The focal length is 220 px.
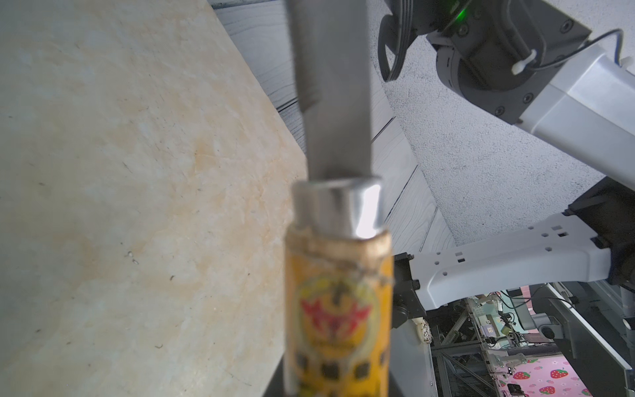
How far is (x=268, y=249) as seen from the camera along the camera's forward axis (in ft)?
1.03

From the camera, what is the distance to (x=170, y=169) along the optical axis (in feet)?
0.77

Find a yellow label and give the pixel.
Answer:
(338, 308)

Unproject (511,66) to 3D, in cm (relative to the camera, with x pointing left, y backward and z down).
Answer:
(-15.4, -18.4, -11.3)

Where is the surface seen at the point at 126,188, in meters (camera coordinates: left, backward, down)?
(0.175, -0.195, -0.018)

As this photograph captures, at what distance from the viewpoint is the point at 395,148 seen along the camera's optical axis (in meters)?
0.54

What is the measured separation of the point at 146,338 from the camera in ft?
0.56

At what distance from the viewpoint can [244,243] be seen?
0.28 meters

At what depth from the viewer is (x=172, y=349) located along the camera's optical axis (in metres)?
0.18

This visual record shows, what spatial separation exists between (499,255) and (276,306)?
0.28 m

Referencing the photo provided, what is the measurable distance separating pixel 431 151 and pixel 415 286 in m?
0.35

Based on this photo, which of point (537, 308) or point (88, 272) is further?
point (537, 308)

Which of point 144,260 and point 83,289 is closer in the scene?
point 83,289

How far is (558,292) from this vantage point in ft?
1.83

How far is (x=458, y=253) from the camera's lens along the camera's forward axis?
0.29m

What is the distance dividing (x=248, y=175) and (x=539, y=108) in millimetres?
338

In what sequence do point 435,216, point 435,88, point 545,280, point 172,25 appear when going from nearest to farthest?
1. point 545,280
2. point 172,25
3. point 435,88
4. point 435,216

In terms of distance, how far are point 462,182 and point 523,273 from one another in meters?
0.34
